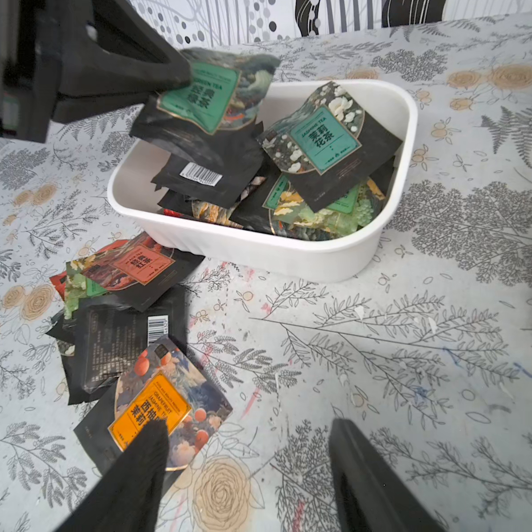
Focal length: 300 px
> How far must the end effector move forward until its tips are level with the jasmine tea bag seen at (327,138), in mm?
193 millimetres
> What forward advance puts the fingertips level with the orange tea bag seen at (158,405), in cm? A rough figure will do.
9 centimetres
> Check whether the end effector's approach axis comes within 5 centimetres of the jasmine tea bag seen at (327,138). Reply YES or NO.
NO
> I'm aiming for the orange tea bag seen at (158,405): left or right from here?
Left
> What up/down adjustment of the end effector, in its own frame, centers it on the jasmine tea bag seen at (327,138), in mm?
Up 66 millimetres
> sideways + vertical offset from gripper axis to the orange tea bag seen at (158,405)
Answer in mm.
Left 66 millimetres, down 93 millimetres
